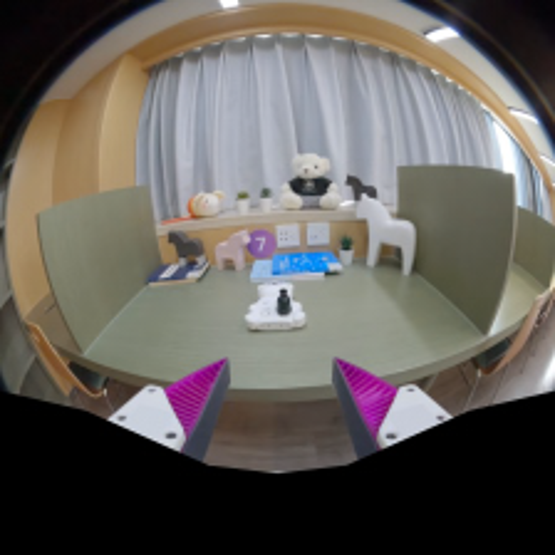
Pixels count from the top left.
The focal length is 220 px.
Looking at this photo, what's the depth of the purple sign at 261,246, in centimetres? 84.5 cm
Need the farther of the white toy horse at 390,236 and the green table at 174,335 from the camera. The white toy horse
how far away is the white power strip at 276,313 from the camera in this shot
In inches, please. 18.7 in
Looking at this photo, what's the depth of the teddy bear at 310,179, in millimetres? 813 mm
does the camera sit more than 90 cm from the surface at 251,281 No
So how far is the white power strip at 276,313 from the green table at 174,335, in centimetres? 25.1 cm
